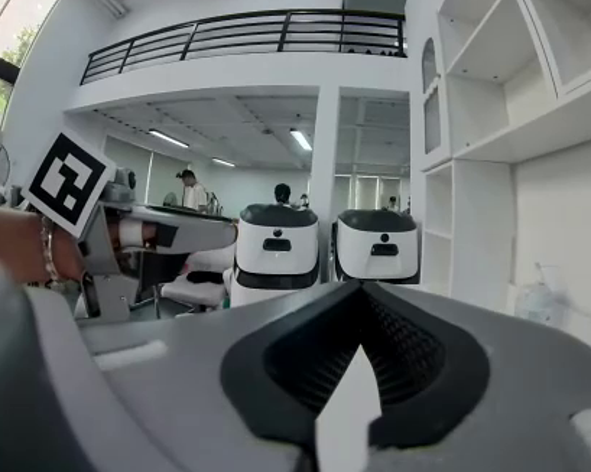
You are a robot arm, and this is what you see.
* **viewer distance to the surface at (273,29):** 205.2 centimeters
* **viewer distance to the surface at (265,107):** 298.7 centimeters
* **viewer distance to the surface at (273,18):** 203.2 centimeters
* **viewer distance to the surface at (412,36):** 133.1 centimeters
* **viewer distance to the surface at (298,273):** 137.9 centimeters
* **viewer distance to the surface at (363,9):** 242.5 centimeters
